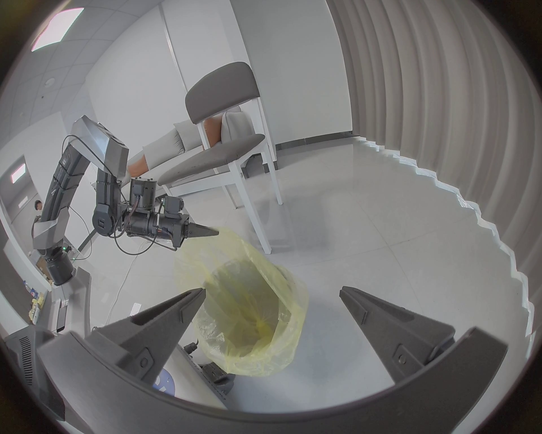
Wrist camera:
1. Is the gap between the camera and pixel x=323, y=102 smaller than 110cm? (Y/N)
N
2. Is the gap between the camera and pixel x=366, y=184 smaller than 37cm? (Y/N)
N
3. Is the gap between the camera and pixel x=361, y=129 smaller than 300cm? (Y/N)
Y
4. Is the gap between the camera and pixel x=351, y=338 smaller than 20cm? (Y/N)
N
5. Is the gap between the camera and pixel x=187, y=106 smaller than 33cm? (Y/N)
N
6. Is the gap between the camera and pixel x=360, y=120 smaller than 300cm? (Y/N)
Y
